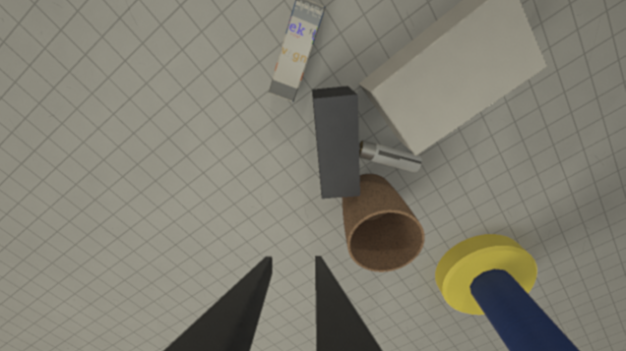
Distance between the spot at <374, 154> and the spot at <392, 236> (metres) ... 0.068m
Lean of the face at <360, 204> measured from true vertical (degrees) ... 2 deg
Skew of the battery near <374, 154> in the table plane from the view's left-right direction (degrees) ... 16 deg
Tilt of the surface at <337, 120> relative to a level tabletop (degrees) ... 0 deg
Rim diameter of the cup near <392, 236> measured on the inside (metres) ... 0.049m
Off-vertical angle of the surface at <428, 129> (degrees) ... 90 deg
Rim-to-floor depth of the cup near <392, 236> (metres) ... 0.057m
